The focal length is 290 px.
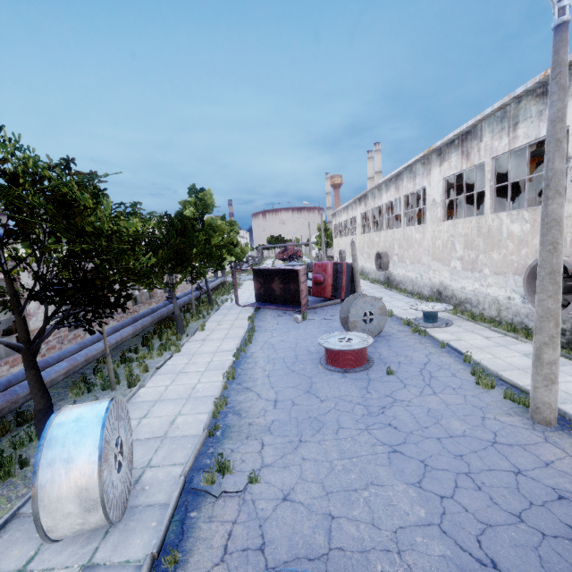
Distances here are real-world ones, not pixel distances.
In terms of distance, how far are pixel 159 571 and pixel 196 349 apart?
10.2 metres

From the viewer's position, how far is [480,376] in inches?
339

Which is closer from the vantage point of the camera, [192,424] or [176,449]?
[176,449]

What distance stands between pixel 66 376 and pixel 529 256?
1825 cm

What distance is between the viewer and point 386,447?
6418 millimetres

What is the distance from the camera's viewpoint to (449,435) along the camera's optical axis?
6.63 metres

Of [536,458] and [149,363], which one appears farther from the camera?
[149,363]

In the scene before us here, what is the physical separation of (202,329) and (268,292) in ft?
24.7

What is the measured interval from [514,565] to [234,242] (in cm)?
3482

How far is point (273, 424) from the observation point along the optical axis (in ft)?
24.9

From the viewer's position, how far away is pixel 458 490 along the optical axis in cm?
521

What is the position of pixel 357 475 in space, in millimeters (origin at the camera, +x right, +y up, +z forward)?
(1439, -3780, 5719)

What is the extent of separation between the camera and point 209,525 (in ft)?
16.1

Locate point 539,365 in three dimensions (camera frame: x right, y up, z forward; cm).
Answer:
(586, -185, 661)

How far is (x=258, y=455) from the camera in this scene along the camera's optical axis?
21.3 feet

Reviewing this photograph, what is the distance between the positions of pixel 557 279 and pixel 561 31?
4949 mm

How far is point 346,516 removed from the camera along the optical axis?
192 inches

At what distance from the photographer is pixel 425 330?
1340 centimetres

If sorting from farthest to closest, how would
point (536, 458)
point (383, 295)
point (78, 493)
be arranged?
point (383, 295)
point (536, 458)
point (78, 493)

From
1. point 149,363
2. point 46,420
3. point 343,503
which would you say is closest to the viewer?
point 343,503

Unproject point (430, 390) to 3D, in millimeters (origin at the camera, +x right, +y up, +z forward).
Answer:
(4365, -3149, 8648)

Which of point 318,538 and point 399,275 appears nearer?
point 318,538

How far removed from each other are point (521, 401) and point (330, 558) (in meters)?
6.55
